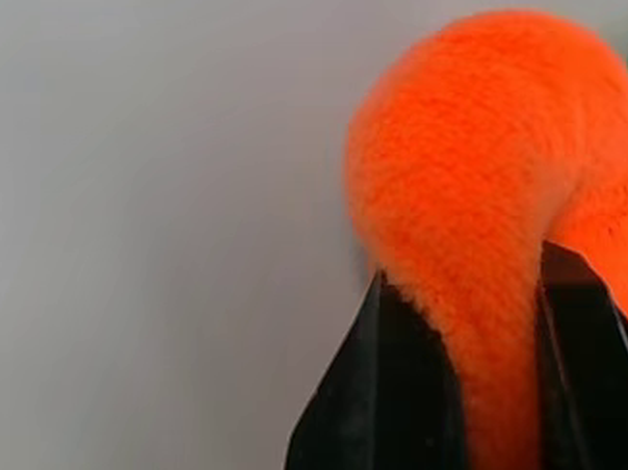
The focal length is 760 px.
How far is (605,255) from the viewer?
0.09 meters

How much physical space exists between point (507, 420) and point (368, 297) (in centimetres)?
1.7

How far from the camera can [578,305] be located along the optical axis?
69mm

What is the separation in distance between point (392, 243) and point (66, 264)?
0.171 feet

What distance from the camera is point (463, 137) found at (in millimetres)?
80

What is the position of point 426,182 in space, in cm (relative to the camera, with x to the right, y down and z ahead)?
(1.2, -0.5, 7.7)

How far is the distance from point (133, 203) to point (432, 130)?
0.05 m

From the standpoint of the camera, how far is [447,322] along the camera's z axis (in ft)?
0.23

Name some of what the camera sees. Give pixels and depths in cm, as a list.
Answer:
- orange carrot toy (517,166): 7.7 cm

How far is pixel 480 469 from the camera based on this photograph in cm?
6.7

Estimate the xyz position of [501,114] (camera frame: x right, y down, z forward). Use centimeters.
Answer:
(2.1, -1.3, 8.2)

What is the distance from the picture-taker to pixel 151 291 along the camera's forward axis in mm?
109

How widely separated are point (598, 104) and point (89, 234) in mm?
70

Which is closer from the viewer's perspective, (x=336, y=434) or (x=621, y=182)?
(x=336, y=434)

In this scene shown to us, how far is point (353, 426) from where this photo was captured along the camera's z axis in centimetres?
6.3

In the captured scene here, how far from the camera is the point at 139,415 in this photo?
107mm
